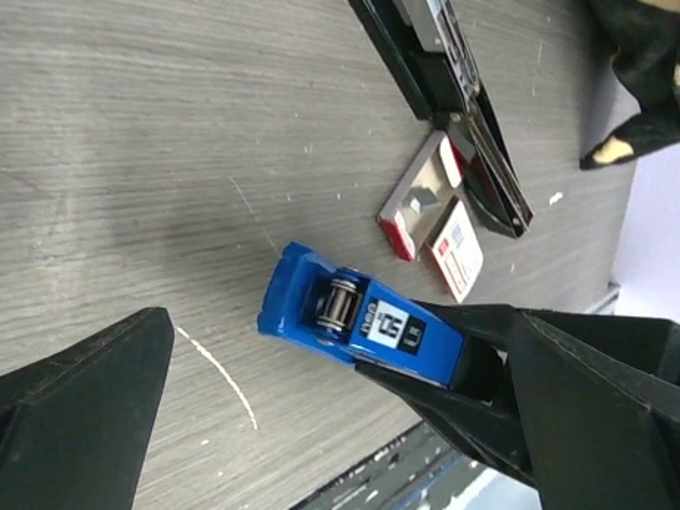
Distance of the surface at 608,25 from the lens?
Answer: roughly 435 mm
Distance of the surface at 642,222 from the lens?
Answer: roughly 778 mm
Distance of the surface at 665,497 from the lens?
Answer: roughly 77 mm
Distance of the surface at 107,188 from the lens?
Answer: roughly 189 mm
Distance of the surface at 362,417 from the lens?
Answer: roughly 354 mm
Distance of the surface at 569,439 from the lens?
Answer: roughly 108 mm
